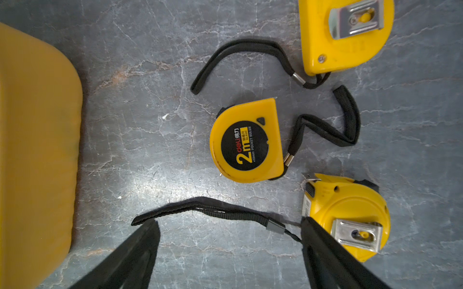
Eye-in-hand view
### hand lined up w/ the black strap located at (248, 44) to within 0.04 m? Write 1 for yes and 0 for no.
0

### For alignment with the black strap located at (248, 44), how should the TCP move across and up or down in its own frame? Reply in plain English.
The sideways and vertical offset from the gripper's axis to the black strap located at (248, 44) is 0.6 in right and 3.7 in up.

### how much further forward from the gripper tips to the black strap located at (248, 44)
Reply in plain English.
The approach-axis offset between the TCP and the black strap located at (248, 44) is 3.6 in.

